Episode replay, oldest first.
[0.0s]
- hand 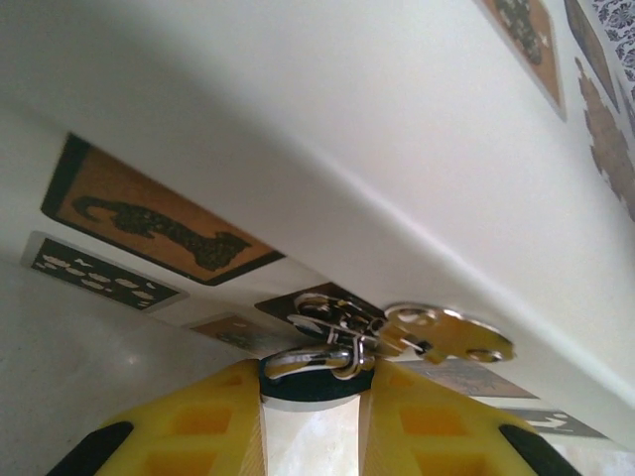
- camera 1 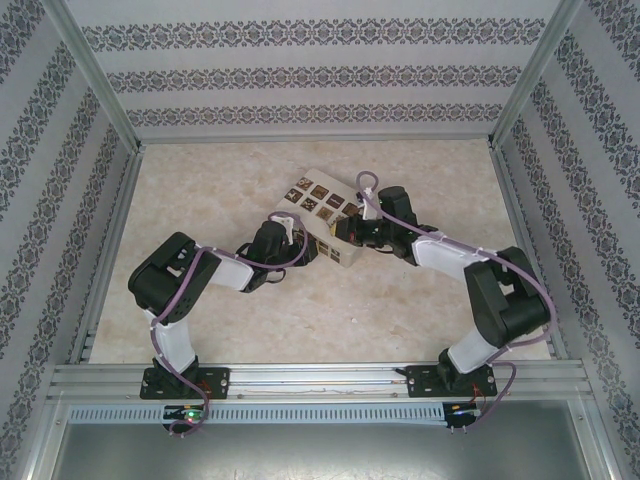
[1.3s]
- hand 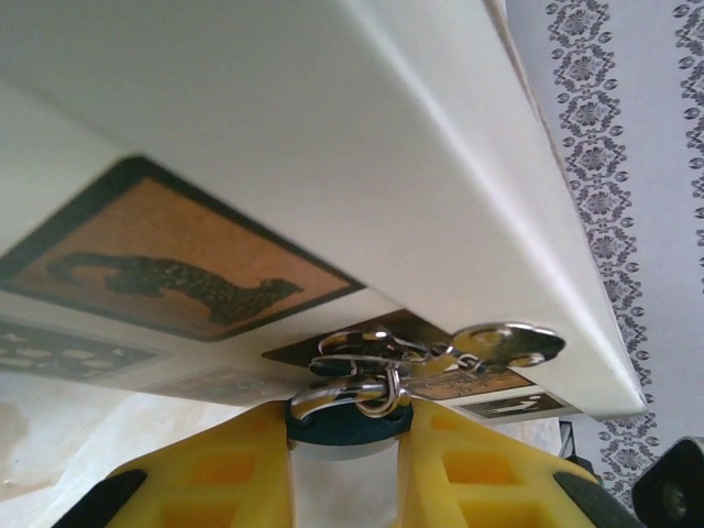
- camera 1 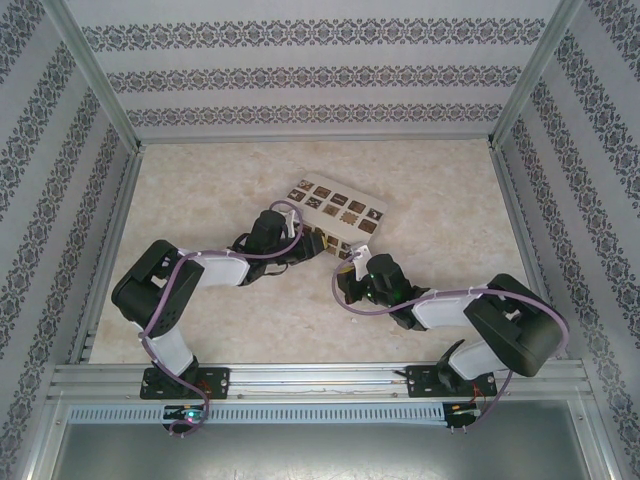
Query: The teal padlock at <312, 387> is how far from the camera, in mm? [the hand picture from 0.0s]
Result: It's roughly 83 millimetres from the lens.
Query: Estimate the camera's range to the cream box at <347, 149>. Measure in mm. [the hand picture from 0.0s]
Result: It's roughly 39 millimetres from the lens.
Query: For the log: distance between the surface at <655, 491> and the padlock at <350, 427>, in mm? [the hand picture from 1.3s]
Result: Straight line: 115 millimetres.
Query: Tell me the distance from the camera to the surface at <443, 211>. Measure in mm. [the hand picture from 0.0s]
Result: Maybe 46 millimetres.
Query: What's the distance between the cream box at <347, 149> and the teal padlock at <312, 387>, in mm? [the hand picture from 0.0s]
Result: Estimated: 60 millimetres.
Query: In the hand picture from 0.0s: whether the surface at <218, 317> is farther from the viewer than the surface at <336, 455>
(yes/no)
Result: no
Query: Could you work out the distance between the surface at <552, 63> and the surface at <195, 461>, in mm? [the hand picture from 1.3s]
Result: Approximately 675 millimetres.
